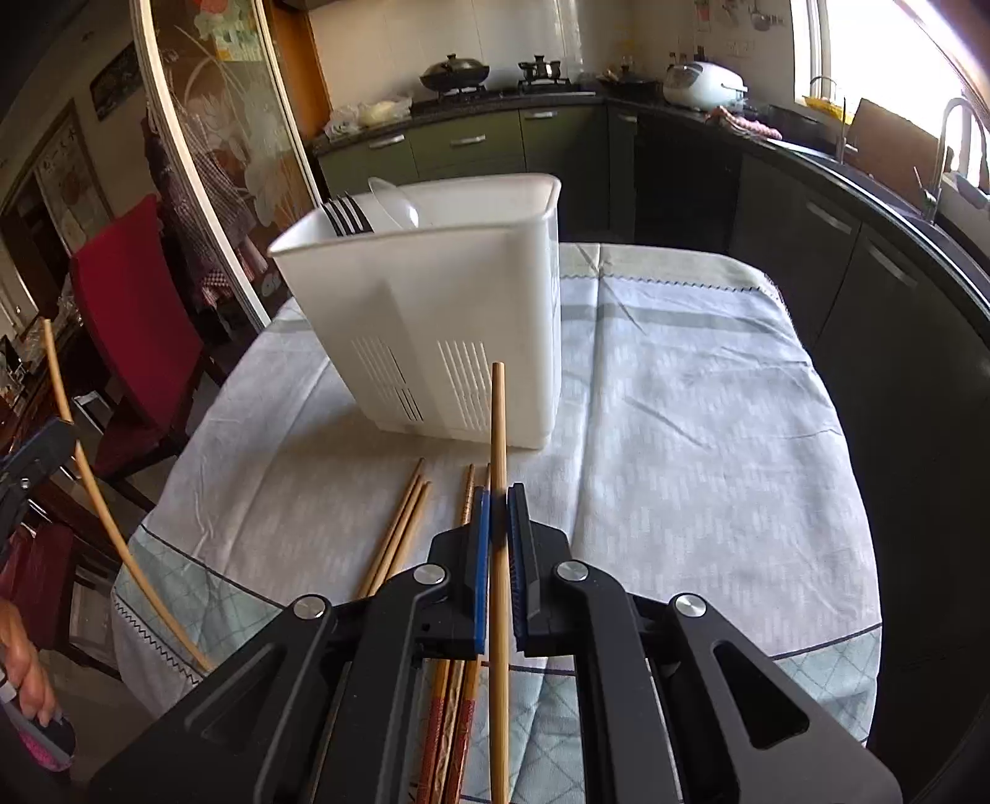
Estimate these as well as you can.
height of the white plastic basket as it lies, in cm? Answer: 15.5 centimeters
